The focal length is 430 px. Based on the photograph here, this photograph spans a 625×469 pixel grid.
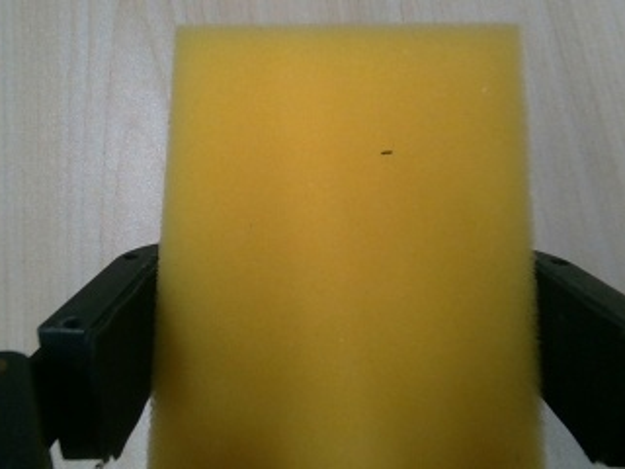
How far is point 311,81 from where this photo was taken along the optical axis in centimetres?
7.3

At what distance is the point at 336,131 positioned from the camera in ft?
0.232

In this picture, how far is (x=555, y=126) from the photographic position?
0.116 m

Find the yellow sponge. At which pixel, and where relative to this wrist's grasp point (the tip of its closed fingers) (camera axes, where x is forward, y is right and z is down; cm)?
(346, 243), offset (-4.5, 0.1, -0.5)

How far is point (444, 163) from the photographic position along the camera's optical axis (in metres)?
0.071

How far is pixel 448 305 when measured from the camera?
68 mm

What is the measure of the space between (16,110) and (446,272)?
125mm

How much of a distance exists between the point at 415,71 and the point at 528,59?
64 mm

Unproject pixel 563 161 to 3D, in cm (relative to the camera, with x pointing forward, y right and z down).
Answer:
(11.5, 6.6, -1.9)

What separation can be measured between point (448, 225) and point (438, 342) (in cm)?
1.9

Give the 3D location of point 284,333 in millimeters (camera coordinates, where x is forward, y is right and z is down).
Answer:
(66, -4, 15)

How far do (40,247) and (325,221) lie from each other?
0.089 m

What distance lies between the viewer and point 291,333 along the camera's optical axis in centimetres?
6.6

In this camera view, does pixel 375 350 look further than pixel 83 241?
No

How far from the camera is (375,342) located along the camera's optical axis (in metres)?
0.067

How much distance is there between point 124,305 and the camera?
0.066 metres

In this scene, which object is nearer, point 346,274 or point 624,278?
point 346,274

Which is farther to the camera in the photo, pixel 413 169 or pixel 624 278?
pixel 624 278
